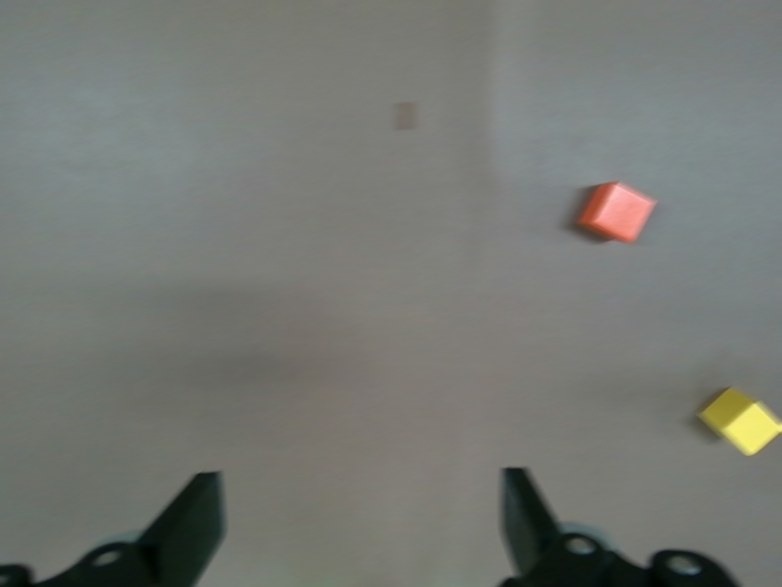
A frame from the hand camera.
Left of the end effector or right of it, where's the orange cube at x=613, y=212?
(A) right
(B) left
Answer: A
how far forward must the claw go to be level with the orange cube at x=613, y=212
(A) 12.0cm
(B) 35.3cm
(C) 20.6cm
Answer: B
